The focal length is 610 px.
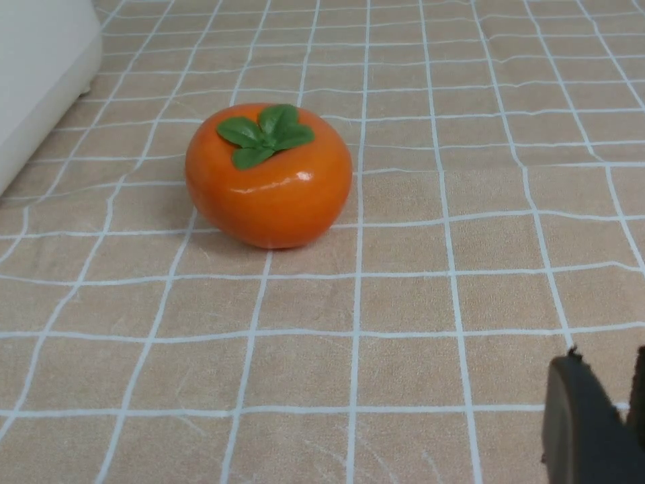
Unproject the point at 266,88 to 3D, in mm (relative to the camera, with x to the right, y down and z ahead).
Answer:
(-42, -117, 472)

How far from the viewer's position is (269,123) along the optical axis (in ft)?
1.056

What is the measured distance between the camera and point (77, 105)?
47.9 centimetres

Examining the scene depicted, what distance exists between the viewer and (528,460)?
0.747ft

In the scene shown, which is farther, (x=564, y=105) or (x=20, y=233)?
(x=564, y=105)

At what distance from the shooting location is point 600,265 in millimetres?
298

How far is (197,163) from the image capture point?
311 millimetres

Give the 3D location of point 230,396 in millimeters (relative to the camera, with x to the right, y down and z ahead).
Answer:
(-39, 66, 265)

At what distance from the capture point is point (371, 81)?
1.524 ft

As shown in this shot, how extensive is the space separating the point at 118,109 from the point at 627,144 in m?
0.355

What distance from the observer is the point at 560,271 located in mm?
297

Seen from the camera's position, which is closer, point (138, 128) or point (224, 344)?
point (224, 344)

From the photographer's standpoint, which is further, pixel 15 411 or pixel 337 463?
pixel 15 411

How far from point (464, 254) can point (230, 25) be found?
361 millimetres

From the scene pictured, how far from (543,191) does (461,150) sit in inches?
2.45

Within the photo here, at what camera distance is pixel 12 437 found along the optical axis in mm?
262

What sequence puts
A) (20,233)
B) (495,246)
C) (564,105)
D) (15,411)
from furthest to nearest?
(564,105)
(20,233)
(495,246)
(15,411)

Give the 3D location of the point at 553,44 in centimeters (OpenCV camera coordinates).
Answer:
(18.7, -16.0, 48.4)

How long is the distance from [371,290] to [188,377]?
95mm

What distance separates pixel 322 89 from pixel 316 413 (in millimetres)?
280

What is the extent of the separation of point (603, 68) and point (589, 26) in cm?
7.5

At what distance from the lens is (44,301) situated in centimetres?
32.0

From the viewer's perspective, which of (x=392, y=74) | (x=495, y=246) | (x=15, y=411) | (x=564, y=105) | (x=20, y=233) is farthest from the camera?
(x=392, y=74)
